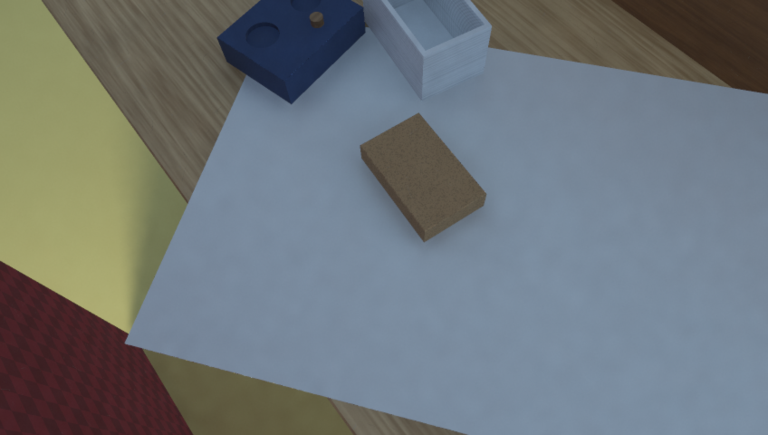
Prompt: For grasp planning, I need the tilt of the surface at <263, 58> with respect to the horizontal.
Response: 0°.

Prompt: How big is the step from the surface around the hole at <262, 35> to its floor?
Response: 0.2in.

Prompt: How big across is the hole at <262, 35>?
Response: 1.4in.

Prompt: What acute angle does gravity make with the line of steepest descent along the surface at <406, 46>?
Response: 0°.

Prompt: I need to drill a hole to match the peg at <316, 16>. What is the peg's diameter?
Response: 0.6in.

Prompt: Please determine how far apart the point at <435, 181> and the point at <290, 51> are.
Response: 8.3in.

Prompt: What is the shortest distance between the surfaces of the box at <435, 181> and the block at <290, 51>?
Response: 4.1in.

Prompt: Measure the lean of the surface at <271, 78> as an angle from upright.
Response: 1°.

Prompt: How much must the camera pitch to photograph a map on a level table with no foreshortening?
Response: 26°.

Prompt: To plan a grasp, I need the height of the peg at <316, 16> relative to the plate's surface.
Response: 0.4in.

